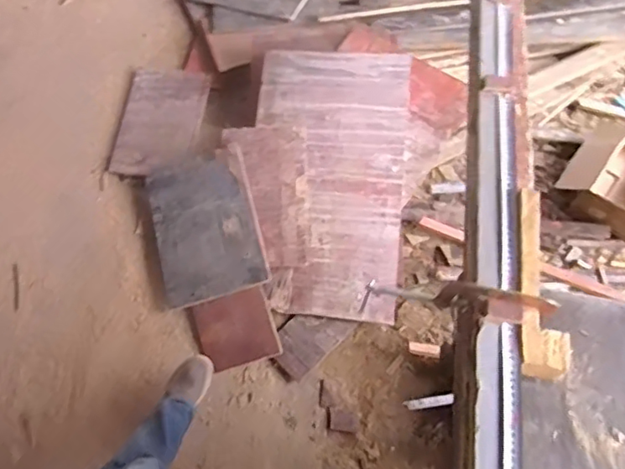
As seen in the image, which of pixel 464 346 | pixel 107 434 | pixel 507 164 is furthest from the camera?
pixel 107 434

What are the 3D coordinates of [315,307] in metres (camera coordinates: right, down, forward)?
(-0.006, 0.212, 1.618)

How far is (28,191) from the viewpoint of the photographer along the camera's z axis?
162.4 centimetres

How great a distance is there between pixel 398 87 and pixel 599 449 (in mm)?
1226

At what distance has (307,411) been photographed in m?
1.499

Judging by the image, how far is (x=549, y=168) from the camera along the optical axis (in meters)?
1.860

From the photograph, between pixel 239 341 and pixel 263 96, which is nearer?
pixel 239 341

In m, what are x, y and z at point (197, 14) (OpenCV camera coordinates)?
(-0.451, -0.846, 2.059)

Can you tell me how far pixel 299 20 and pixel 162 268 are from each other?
1038 mm

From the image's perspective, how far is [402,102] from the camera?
70.49 inches

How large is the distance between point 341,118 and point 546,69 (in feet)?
2.384

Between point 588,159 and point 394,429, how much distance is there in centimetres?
95.4

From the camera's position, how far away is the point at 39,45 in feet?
6.301

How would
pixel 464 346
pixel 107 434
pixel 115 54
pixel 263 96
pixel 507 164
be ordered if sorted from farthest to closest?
pixel 115 54 > pixel 263 96 > pixel 107 434 > pixel 507 164 > pixel 464 346

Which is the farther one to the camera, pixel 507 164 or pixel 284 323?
pixel 284 323

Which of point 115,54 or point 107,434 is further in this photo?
point 115,54

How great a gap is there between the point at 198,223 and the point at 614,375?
3.496 ft

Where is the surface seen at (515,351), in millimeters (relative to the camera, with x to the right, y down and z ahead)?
(260, 158, 801)

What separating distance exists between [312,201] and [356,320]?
1.202 ft

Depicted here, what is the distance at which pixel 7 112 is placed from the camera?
1.764 metres

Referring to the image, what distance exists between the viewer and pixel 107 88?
6.095 ft

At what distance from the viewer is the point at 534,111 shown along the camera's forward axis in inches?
75.79

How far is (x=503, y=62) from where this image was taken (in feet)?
3.476
